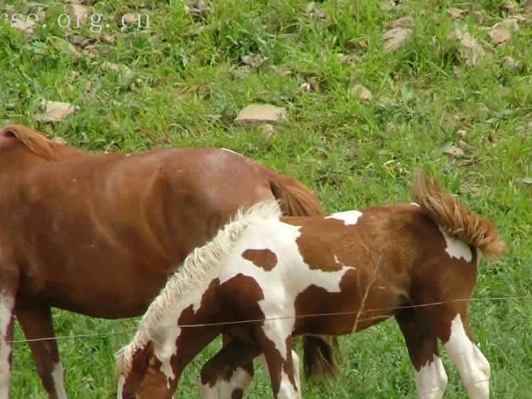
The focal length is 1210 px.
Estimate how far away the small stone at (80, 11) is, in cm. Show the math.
Edges: (69, 10), (91, 10)
Physical span ≈ 21.2 cm
Apparent span = 91 − 69 = 22 px
Distance = focal length × physical span / apparent span = 1210 × 21.2 / 22 = 1166.0 cm
